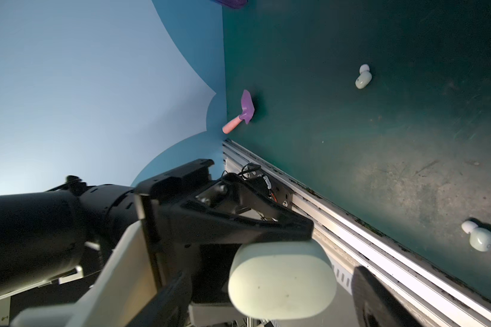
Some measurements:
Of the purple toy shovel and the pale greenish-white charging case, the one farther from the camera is the purple toy shovel.
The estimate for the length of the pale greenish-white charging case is 6 cm.
